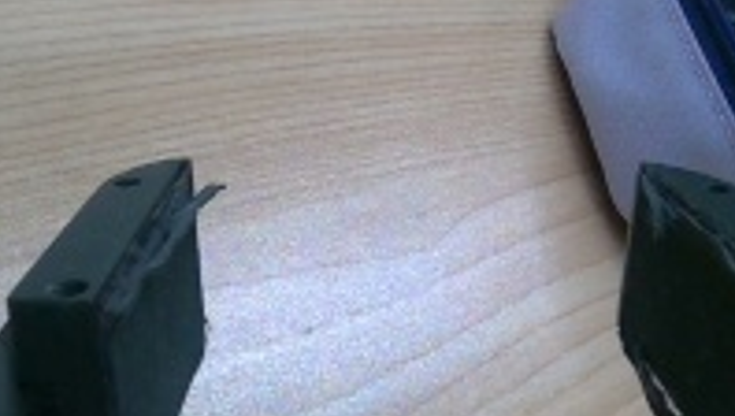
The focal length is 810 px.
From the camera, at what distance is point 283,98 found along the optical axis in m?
0.18

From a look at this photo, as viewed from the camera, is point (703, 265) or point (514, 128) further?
point (514, 128)

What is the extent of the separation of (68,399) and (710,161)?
141mm

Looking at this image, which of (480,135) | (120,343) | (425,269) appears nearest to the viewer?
(120,343)

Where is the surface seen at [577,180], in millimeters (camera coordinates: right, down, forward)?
(52, -7, 200)

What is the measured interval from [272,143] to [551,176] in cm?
7.0

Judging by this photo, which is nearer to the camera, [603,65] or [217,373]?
[217,373]

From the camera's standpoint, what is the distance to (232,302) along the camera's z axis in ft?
0.48

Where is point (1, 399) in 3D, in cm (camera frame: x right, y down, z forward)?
(-3.1, 1.6, 6.6)

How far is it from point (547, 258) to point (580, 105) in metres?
0.05

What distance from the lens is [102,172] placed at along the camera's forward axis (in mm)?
151

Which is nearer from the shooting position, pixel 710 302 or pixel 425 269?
pixel 710 302

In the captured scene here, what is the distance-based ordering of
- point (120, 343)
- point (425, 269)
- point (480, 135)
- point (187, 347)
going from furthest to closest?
point (480, 135)
point (425, 269)
point (187, 347)
point (120, 343)

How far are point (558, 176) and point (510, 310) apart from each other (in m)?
0.04

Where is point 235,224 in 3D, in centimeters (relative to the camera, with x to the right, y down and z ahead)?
(-2.6, 0.3, 15.6)

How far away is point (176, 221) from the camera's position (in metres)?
0.09

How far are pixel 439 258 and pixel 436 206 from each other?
0.044 ft

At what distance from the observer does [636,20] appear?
0.20 meters

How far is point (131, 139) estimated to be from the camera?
0.16 m

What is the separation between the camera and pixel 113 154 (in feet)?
0.51

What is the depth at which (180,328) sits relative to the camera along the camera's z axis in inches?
3.69

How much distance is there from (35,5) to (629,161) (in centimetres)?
13.4

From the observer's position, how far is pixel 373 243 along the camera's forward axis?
6.55 inches
